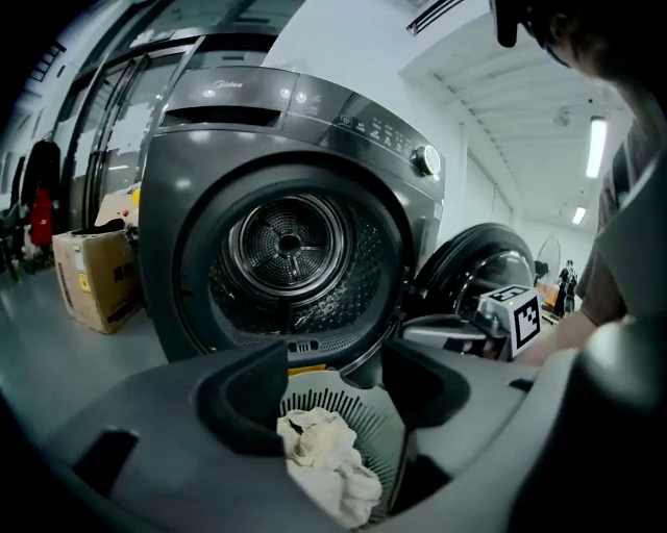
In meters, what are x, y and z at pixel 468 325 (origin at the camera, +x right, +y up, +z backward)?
(0.180, -0.080, -0.166)

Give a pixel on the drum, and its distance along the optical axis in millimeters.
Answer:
[287, 246], 688 millimeters

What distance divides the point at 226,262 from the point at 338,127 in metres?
0.621

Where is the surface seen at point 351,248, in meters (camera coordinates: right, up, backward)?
(0.083, 0.085, -0.747)

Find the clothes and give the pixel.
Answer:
(322,458)

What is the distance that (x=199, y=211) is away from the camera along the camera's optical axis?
16.9cm

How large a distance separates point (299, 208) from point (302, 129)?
1.645 ft

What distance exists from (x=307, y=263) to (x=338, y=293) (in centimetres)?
20.1

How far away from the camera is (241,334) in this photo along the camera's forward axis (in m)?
0.299

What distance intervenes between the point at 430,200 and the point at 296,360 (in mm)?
469

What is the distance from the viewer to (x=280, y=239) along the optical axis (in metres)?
0.667

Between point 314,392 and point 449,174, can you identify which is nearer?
point 314,392

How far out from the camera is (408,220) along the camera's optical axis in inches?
11.32

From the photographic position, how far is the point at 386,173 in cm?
23.8

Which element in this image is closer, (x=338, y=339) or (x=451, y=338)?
(x=451, y=338)

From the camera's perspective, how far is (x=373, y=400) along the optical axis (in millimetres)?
316

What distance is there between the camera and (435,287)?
0.980 feet

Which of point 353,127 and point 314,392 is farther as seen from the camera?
point 314,392

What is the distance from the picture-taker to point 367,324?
0.384 meters
